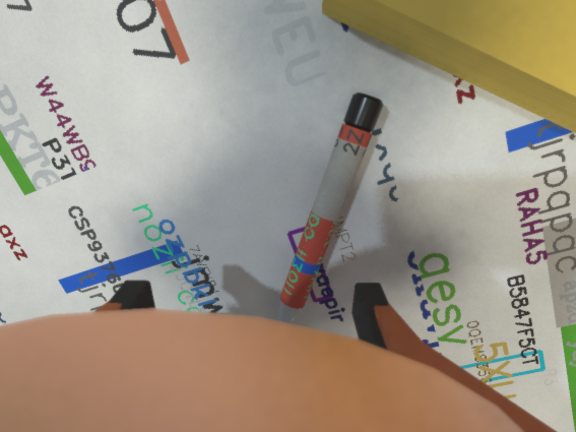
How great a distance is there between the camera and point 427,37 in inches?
3.01

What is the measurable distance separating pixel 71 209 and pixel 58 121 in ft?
0.102

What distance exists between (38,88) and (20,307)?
0.296 ft

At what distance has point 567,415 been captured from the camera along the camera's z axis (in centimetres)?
12.6

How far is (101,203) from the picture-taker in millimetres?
119

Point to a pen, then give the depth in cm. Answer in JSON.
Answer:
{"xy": [329, 201], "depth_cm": 10.1}

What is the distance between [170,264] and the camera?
0.124 metres

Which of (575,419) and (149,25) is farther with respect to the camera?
(575,419)

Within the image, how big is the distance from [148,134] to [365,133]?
7.1cm

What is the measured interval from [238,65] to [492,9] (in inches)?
2.60

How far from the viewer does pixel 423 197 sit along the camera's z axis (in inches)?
4.22

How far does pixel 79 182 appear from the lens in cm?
11.8

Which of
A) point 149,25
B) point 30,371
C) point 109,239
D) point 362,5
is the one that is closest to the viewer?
point 30,371

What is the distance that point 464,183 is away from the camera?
0.104m

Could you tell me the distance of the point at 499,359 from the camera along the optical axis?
12.2cm

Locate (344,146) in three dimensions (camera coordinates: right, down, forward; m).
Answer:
(0.017, -0.020, 0.096)

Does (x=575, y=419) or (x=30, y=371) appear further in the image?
(x=575, y=419)

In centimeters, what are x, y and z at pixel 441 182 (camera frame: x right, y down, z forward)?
(5.0, -1.1, 10.5)
